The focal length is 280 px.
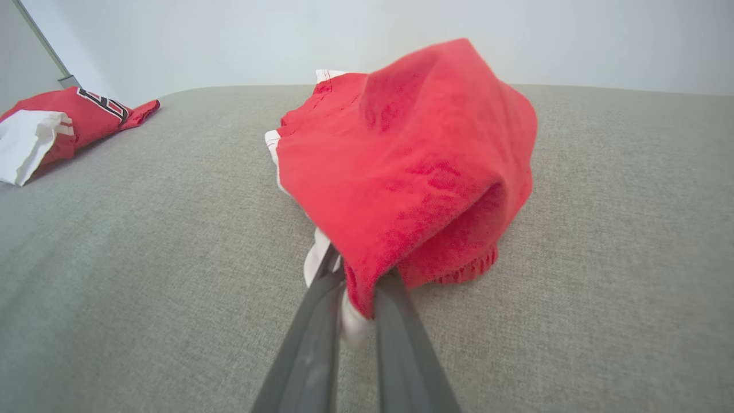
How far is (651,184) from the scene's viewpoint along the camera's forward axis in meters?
0.170

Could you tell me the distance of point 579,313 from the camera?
0.125 metres

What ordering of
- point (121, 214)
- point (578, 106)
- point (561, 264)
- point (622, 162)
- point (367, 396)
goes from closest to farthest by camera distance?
point (367, 396) < point (561, 264) < point (622, 162) < point (121, 214) < point (578, 106)

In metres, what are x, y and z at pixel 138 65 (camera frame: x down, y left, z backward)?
(-0.467, 0.660, -0.770)

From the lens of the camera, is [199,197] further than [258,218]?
Yes

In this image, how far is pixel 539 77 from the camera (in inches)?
18.54

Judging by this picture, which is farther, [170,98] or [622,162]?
[170,98]

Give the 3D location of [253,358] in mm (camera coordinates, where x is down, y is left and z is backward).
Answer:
(64, 57, -137)

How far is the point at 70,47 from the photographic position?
32.39 inches

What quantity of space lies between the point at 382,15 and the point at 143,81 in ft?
2.490

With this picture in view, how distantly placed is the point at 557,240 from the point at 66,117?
51.0cm

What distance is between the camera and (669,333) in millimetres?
113

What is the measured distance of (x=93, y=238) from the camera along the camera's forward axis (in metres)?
0.211

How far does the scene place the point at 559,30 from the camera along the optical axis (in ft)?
1.381

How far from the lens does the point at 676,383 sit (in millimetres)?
102

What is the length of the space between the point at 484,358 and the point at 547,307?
3.9 cm

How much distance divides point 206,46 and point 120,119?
0.422 metres

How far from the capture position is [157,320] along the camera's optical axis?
6.27 inches

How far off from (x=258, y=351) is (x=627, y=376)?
0.161 metres

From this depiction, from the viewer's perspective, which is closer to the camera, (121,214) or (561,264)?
(561,264)

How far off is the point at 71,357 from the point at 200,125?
256 mm

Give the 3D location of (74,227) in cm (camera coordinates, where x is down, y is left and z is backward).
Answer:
(-0.1, 24.7, -22.4)

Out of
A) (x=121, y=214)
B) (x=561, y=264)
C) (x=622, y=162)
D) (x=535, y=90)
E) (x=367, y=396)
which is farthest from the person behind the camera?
(x=535, y=90)
